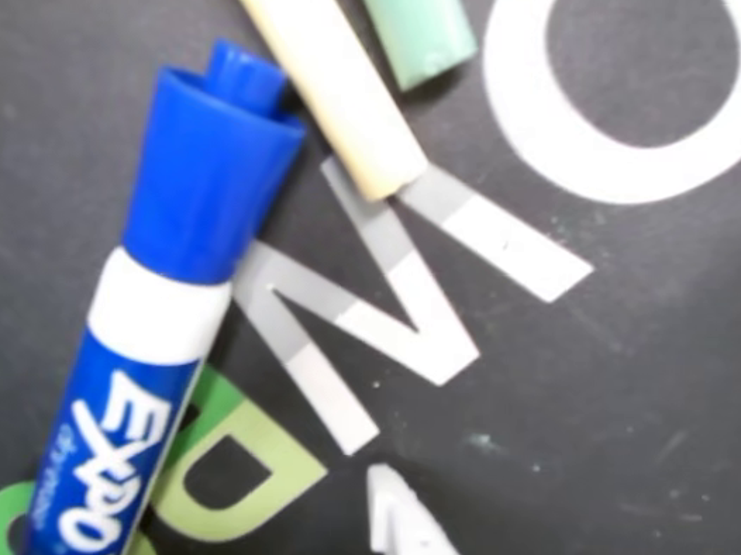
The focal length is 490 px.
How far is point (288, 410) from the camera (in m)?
0.084
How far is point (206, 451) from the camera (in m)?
0.089
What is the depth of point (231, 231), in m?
0.061
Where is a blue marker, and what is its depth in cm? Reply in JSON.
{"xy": [152, 351], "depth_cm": 6.3}
